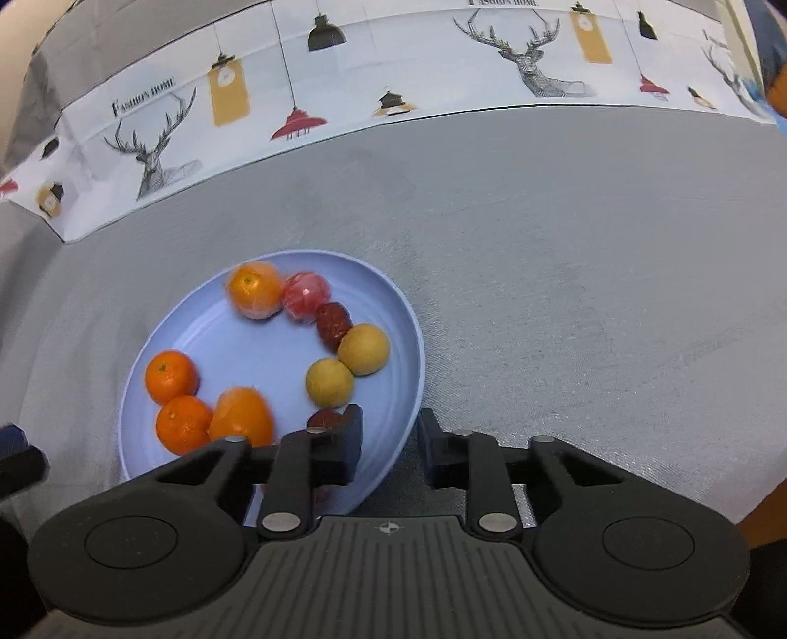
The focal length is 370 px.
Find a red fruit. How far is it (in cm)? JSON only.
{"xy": [307, 291], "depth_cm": 22.7}
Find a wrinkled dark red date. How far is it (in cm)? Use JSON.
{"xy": [334, 322], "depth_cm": 21.4}
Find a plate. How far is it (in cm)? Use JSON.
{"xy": [269, 356], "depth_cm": 22.9}
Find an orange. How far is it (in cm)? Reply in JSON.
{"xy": [170, 373], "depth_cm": 20.0}
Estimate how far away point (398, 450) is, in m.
0.138
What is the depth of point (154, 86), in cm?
41.9
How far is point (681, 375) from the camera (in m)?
0.166
